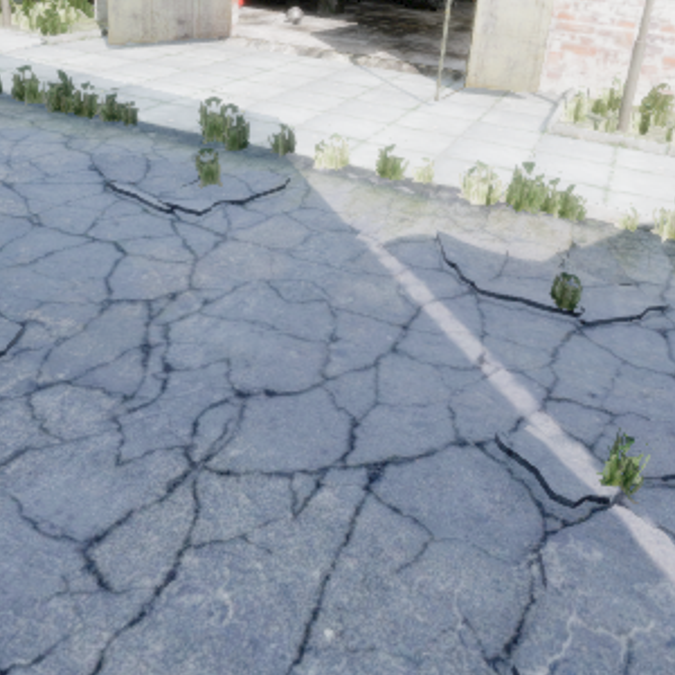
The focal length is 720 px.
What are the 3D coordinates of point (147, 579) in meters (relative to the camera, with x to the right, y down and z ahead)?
(-0.79, 0.97, 3.29)

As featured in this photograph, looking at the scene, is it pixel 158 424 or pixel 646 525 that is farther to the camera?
pixel 158 424

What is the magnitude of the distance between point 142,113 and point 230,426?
6.43m

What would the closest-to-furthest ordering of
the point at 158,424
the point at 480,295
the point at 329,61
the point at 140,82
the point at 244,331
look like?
the point at 158,424, the point at 244,331, the point at 480,295, the point at 140,82, the point at 329,61

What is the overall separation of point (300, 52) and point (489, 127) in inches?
213

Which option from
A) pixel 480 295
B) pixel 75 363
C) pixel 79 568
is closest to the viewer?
pixel 79 568

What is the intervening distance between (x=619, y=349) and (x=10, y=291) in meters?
4.29

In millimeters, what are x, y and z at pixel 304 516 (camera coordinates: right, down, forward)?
(-146, 804, 3629)

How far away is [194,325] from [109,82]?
7.18m

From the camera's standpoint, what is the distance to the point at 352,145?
869cm

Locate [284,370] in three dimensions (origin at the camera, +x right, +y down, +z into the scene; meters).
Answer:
(-0.32, 0.17, 4.60)

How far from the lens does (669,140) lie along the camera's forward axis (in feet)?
32.6

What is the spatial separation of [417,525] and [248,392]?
4.27 ft

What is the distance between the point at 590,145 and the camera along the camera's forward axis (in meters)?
9.52

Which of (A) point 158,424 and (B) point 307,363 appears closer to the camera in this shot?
(A) point 158,424

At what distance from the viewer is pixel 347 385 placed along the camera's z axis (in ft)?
14.8

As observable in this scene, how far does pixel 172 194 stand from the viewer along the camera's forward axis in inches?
271

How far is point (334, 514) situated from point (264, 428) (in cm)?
70

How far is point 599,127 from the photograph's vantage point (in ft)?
32.3

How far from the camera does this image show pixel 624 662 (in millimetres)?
3070

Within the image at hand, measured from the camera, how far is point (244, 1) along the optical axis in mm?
18620

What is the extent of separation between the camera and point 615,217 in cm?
705

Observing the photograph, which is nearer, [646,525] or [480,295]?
[646,525]
